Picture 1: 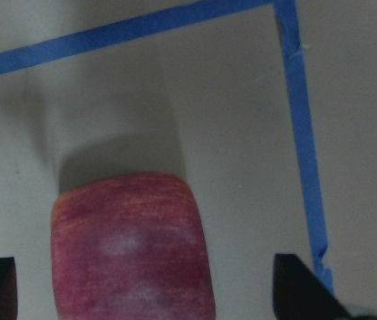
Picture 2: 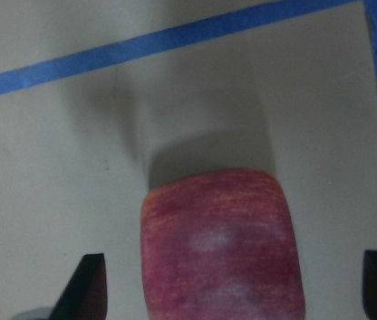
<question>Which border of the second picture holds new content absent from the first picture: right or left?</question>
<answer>left</answer>
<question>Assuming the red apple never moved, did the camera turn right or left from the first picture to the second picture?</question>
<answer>left</answer>
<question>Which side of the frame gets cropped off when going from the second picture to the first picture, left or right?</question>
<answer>left</answer>
